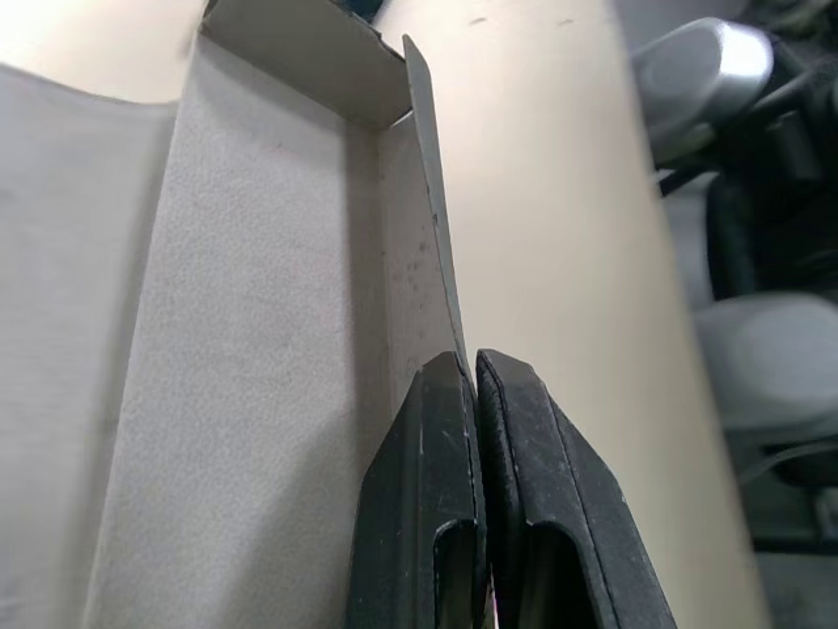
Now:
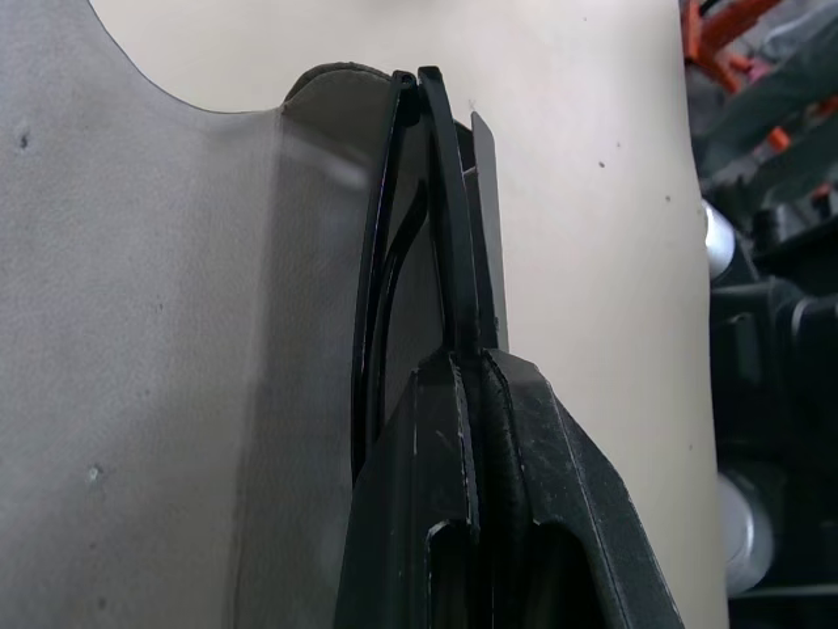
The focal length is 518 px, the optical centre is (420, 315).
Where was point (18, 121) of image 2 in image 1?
out of view
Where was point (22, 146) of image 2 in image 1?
out of view
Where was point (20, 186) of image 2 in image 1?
out of view
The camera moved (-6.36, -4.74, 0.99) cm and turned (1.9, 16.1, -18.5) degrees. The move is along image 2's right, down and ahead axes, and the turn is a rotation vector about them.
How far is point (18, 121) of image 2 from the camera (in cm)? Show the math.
Same point in image 1: out of view, so can't triangulate
Estimated depth ≈ 10.3 cm
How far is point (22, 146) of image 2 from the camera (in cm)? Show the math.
Same point in image 1: out of view, so can't triangulate
Estimated depth ≈ 10.1 cm
